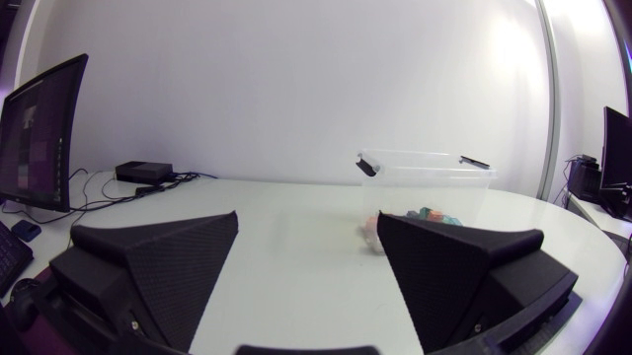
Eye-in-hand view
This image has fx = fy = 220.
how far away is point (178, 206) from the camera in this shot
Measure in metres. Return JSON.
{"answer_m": 0.536}

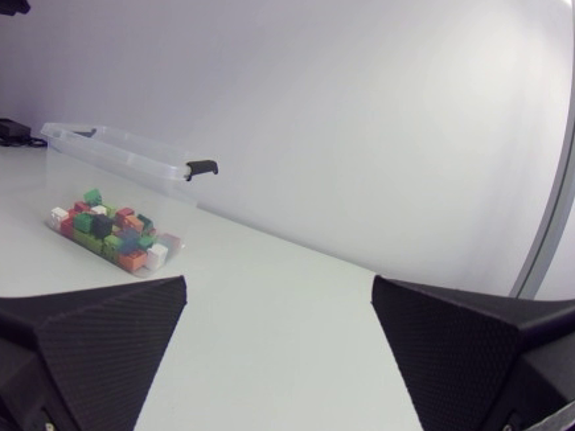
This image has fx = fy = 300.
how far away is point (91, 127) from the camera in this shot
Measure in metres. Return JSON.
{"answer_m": 0.486}

